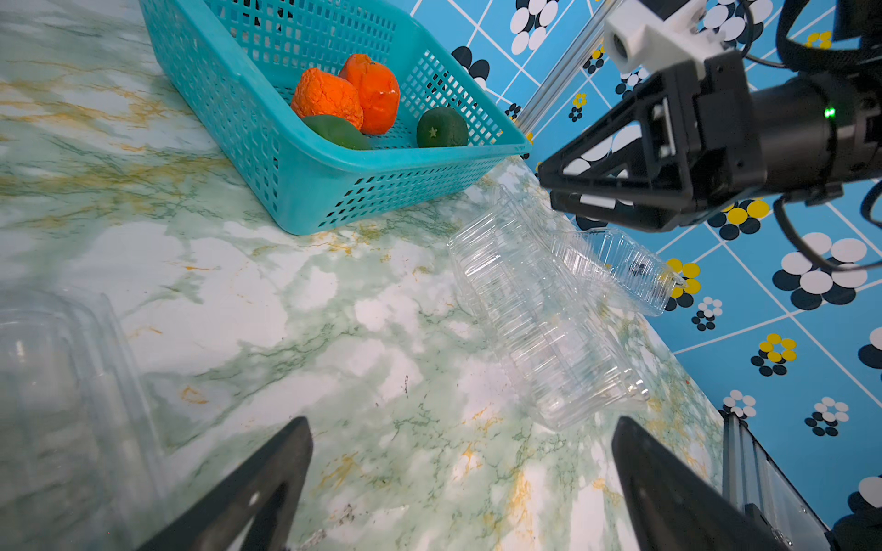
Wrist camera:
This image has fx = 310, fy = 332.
Prompt: Of the teal basket located at <237, 50> and the orange located at <369, 75>, which one is closer to the gripper's fingertips?
Response: the teal basket

Prompt: Spatially speaking, is the gripper on the right-hand side of the green fruit located at <442, 129>?
Response: yes

Prompt: Imagine the robot picked up the green fruit located at <442, 129> and placed it at the teal basket located at <237, 50>. Would it have moved the object closer to the camera or farther from the camera?
Response: closer

Prompt: Considering only up and down in the image, which one takes the gripper away from the green fruit located at <442, 129>?
Response: down

